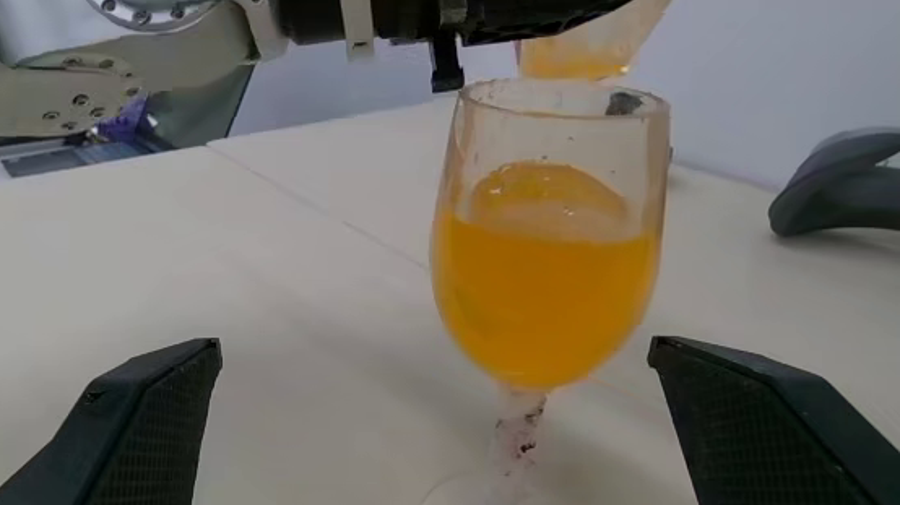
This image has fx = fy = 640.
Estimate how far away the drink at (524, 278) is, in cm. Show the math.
Physical span ~ 6.6 cm
Opposite edges: (462, 344), (610, 189)
Apparent span = sqrt((610 - 462)**2 + (344 - 189)**2) = 214 px
Distance from the camera = focal length * physical span / apparent span = 640 * 6.6 / 214 = 19.7 cm
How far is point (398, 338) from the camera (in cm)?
38.2
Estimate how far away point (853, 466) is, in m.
0.063
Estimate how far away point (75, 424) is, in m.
0.070
